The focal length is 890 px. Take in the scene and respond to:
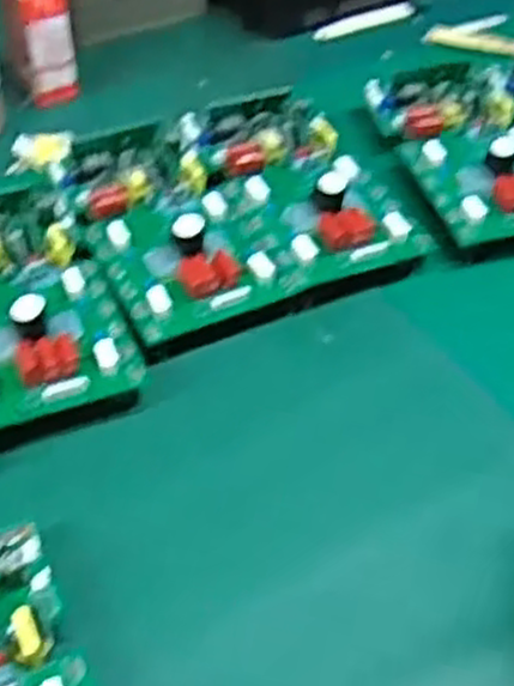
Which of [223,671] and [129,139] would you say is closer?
[223,671]

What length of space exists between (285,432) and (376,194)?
24.5cm

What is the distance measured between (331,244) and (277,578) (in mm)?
261

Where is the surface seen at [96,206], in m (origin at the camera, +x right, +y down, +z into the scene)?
(-0.127, -0.106, 0.712)

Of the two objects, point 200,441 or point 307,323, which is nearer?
point 200,441

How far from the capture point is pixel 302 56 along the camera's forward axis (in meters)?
0.94

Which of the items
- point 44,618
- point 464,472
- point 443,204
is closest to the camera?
point 44,618

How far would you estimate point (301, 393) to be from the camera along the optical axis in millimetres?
613

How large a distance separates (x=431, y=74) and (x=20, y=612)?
60.2 centimetres

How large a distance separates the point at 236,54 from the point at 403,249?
0.35 metres

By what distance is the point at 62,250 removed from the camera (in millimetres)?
658

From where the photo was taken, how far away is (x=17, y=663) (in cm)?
45.5

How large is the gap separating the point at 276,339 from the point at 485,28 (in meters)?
0.50

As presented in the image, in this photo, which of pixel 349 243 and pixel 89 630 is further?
pixel 349 243

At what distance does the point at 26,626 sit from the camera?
45.4 centimetres

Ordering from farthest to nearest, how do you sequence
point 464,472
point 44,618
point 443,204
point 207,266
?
point 443,204, point 207,266, point 464,472, point 44,618

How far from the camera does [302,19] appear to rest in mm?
954

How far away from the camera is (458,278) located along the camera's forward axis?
2.354ft

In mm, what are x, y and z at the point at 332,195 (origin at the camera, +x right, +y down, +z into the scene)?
(57, -111, 693)

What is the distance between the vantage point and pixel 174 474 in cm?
57.9

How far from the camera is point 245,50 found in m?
0.94

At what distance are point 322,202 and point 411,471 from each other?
23.3 cm

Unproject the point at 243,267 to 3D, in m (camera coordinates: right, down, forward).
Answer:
(-0.010, -0.054, 0.662)
